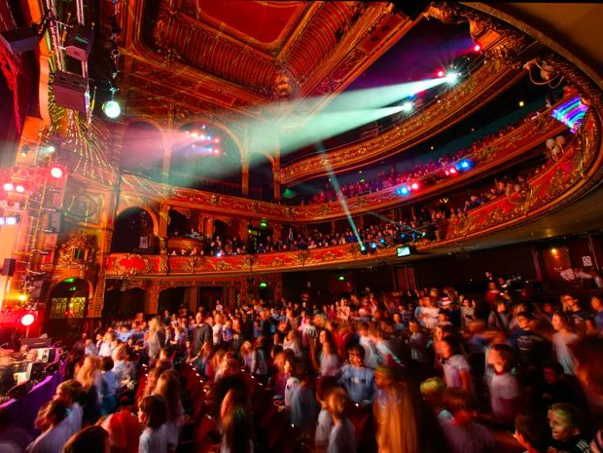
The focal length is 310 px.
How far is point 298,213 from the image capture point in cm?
1880

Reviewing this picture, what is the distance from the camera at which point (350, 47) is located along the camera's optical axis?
1336 centimetres

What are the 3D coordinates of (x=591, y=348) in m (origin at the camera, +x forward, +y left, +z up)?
(1.69, -1.63, -0.68)

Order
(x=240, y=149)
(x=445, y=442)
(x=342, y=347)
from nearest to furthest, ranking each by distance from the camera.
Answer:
(x=445, y=442) < (x=342, y=347) < (x=240, y=149)

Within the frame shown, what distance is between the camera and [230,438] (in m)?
2.53

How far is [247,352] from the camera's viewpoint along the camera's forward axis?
232 inches

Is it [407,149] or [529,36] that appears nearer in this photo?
[529,36]

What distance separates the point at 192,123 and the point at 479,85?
15.2 m

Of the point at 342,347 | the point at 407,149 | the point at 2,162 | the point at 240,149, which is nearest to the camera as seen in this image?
the point at 342,347

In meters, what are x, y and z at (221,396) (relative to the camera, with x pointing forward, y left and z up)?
(3.22, 0.83, -1.76)

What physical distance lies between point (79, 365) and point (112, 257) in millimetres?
8854

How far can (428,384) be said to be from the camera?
107 inches

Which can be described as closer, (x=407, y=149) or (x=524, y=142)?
(x=524, y=142)

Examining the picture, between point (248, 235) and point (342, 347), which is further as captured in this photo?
point (248, 235)

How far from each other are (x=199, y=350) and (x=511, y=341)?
610 centimetres

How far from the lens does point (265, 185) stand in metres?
20.8

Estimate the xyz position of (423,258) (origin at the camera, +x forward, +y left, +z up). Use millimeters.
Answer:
(15006, -6026, -1582)

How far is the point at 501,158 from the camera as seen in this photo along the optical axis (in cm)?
1134

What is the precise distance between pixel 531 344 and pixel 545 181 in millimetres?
5078

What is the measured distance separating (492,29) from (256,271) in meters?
14.1

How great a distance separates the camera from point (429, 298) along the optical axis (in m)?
6.92

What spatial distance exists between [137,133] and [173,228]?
19.4 ft

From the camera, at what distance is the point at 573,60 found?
2832 millimetres
